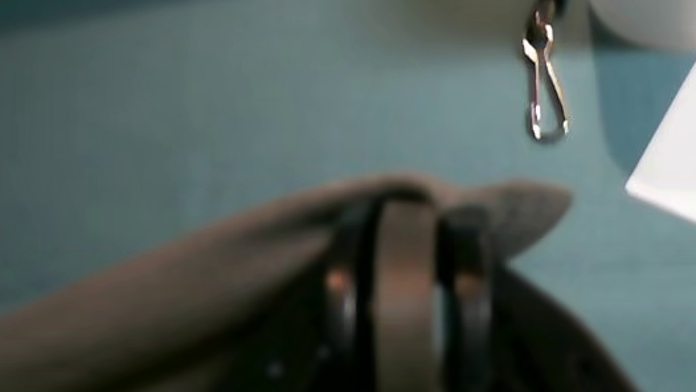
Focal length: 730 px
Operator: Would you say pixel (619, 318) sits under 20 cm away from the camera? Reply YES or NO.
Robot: NO
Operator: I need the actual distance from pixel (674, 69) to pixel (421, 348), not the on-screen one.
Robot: About 24.4 cm
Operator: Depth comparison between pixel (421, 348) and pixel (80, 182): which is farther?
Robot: Pixel (80, 182)
